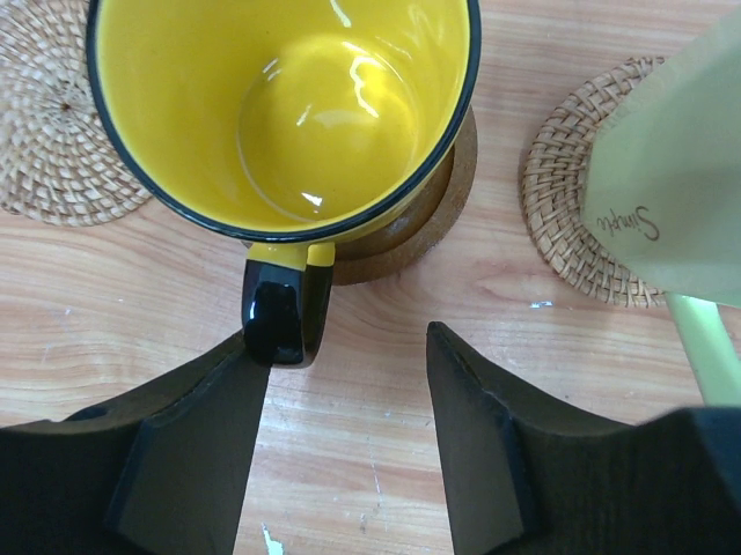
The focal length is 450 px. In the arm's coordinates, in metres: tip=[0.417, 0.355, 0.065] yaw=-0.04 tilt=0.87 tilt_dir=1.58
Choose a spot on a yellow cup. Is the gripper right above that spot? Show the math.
Yellow cup: pixel (286, 124)
Spot straight below the gripper: (359, 319)
Offset right in the image ≈ -0.027 m
Offset up in the image ≈ 0.078 m
Image right, in the arm's axes = (cos(yaw), sin(yaw)) = (cos(-0.04), sin(-0.04)) = (0.999, -0.040)
Image up, in the arm's axes = (-sin(yaw), cos(yaw)) = (0.040, 0.999)
Move = offset right × image right + offset up × image up = -0.027 × (0.999, -0.040) + 0.078 × (0.040, 0.999) = (-0.024, 0.079) m
Target = tip + move = (0.417, 0.355) + (-0.024, 0.079) = (0.393, 0.434) m
Distance to move = √((-0.024)² + 0.079²) = 0.083 m
Lined up (within 0.02 m)? 0.083 ≥ 0.02, so no
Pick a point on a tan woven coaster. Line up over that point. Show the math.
Tan woven coaster: pixel (554, 176)
Spot straight below the gripper: (359, 319)
Offset right in the image ≈ 0.080 m
Offset up in the image ≈ 0.059 m
Image right, in the arm's axes = (cos(yaw), sin(yaw)) = (cos(-0.04), sin(-0.04)) = (0.999, -0.040)
Image up, in the arm's axes = (-sin(yaw), cos(yaw)) = (0.040, 0.999)
Move = offset right × image right + offset up × image up = 0.080 × (0.999, -0.040) + 0.059 × (0.040, 0.999) = (0.082, 0.056) m
Target = tip + move = (0.417, 0.355) + (0.082, 0.056) = (0.499, 0.411) m
Distance to move = √(0.082² + 0.056²) = 0.099 m
Already lined up (within 0.02 m)? 0.099 ≥ 0.02, so no
